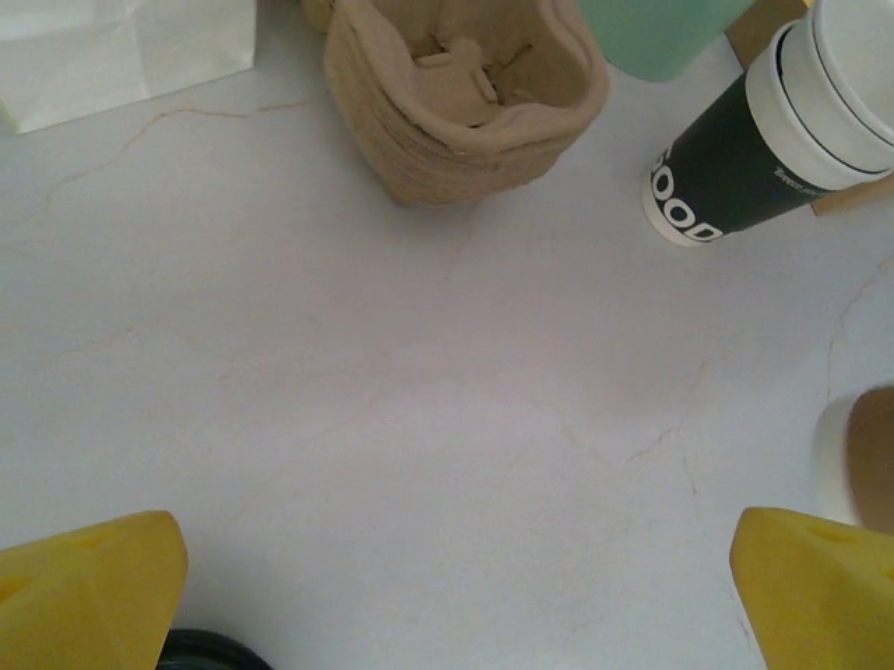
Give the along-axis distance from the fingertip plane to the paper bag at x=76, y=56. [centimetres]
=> 16.6 centimetres
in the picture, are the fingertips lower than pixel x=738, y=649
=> no
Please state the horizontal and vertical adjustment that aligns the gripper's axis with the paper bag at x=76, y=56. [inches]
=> left 5.8 inches, up 3.1 inches
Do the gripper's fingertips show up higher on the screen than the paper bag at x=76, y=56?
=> no
